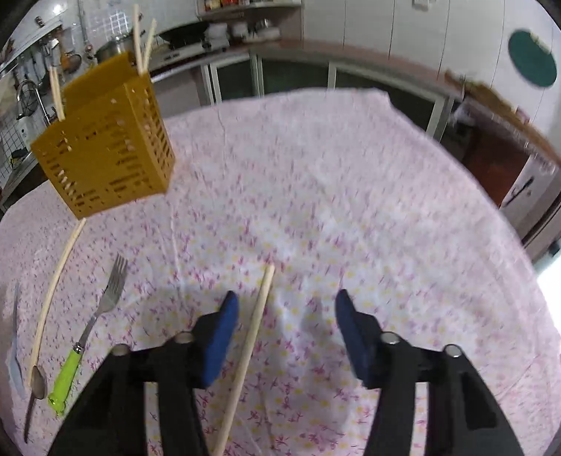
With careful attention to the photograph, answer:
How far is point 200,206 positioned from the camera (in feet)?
0.687

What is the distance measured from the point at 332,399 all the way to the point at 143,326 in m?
0.143

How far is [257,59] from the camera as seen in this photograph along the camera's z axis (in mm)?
1031

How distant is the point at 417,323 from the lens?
130mm

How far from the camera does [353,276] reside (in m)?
0.156

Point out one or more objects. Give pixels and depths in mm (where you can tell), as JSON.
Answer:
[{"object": "blue spoon", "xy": [15, 347]}, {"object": "round table", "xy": [359, 198], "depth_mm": 203}, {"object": "long chopstick", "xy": [51, 291]}, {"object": "yellow slotted utensil holder", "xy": [103, 154], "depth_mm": 172}, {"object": "fork", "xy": [88, 331]}, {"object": "metal spoon", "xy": [35, 391]}]

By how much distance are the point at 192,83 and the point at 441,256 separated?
127.3 cm

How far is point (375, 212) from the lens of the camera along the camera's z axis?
0.192 metres

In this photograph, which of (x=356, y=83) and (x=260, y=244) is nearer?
(x=260, y=244)

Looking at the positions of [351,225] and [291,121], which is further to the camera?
[291,121]

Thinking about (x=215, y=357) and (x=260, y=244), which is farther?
(x=260, y=244)

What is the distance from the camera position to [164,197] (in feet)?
0.731

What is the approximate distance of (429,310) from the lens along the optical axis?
5.28 inches

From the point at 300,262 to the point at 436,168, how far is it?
0.218 metres

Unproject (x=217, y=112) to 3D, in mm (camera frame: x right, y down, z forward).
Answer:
(-109, -198, 345)

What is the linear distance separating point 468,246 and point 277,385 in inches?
8.05

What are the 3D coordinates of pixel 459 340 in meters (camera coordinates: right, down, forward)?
(0.134, 0.083, 0.116)

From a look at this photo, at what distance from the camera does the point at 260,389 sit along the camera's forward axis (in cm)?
11.4
